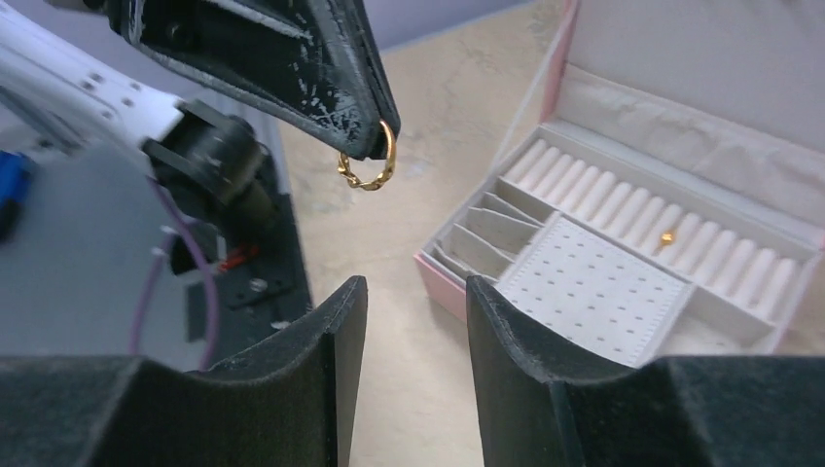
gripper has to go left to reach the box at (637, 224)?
no
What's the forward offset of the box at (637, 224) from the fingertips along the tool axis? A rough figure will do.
Estimated 134 mm.
